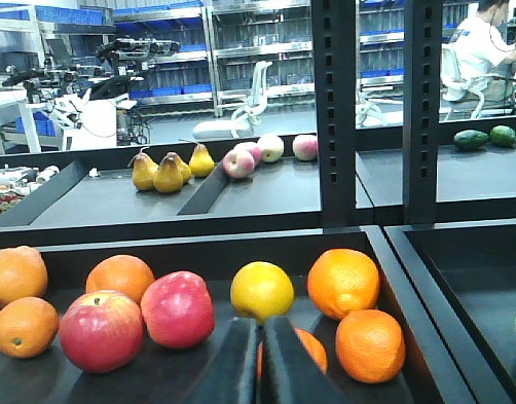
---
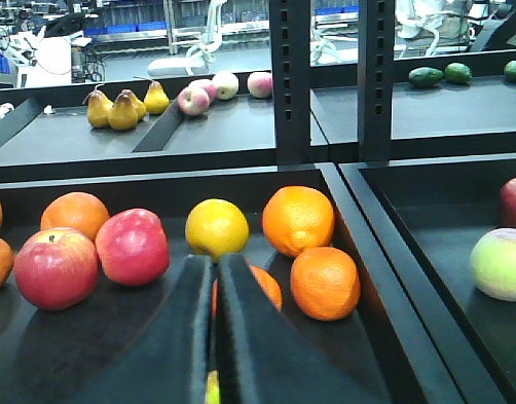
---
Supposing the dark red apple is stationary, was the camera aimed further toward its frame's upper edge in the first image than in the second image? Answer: Yes
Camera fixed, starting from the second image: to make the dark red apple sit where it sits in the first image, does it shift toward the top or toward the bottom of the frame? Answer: Toward the bottom
